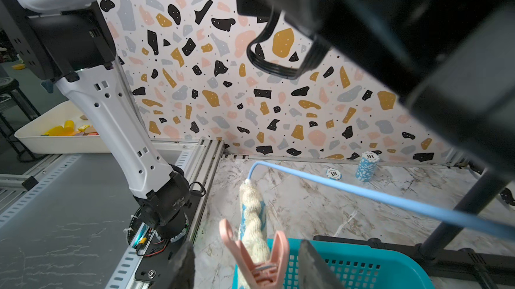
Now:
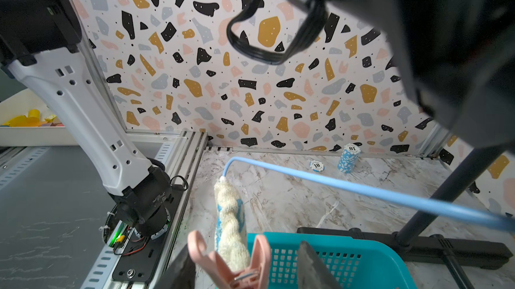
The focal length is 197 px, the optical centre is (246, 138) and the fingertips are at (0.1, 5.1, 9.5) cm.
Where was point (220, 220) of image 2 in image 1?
[244, 217]
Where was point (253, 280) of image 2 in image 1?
[272, 272]
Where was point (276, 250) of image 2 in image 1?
[292, 256]
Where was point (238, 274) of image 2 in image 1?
[259, 265]
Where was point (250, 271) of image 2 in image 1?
[270, 264]
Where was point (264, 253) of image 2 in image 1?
[283, 248]
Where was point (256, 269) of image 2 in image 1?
[275, 262]
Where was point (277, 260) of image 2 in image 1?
[293, 267]
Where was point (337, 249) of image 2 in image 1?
[354, 257]
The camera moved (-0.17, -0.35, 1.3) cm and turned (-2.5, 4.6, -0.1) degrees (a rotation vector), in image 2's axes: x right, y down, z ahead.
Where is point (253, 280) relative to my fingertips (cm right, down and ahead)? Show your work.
Match in image 1: (272, 272)
Lens distortion: small
With the camera's turn undone = (272, 272) rotated by (2.5, -4.6, 0.1) degrees = (255, 259)
Shift in y = 259 - 280 = -21 px
Pixels from centre = 259 - 138 = 121 px
Depth = (focal length * move down - pixels from centre * move ahead) / shift = (197 * (-0.35) - 121 * 1.3) / (-21) = (-68.95 - 157.3) / (-21) = -226.25 / (-21) = 10.8 cm
Right of the camera ≈ 0.4 cm
Down from the camera ≈ 7.2 cm
Offset = (right, down, depth) - fingertips = (0.4, 7.2, 10.8) - (0.1, 5.1, 9.5) = (0.3, 2.1, 1.3) cm
Would the fingertips close on that exact spot? no
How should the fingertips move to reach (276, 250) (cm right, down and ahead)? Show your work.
Match in image 1: (292, 256)
Lens distortion: small
With the camera's turn undone = (292, 256) rotated by (2.5, -4.6, 0.1) degrees = (274, 243)
Shift in y = 243 - 250 = -7 px, too small to triangulate
Estimated depth ≈ 31.5 cm
Right of the camera ≈ 4.8 cm
Down from the camera ≈ 16.7 cm
Offset = (right, down, depth) - fingertips = (4.8, 16.7, 31.5) - (0.1, 5.1, 9.5) = (4.7, 11.6, 22.0) cm
Would the fingertips close on that exact spot? no
